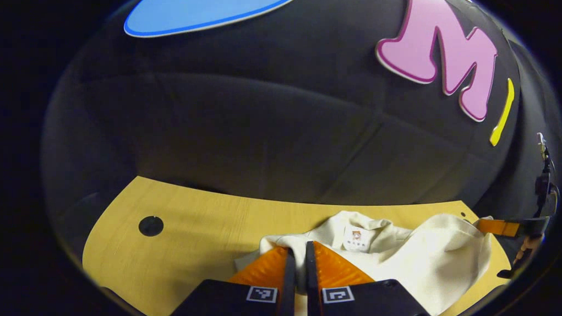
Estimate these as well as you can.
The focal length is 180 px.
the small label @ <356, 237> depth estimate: 28.1 cm
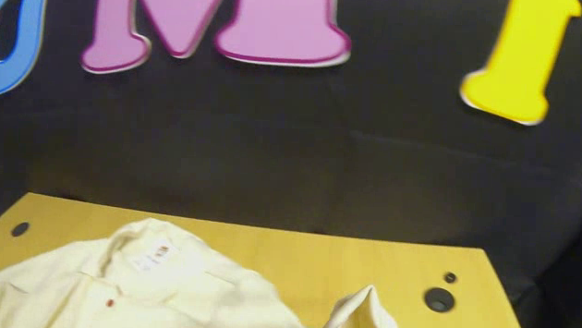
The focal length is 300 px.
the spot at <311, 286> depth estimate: 39.2 cm
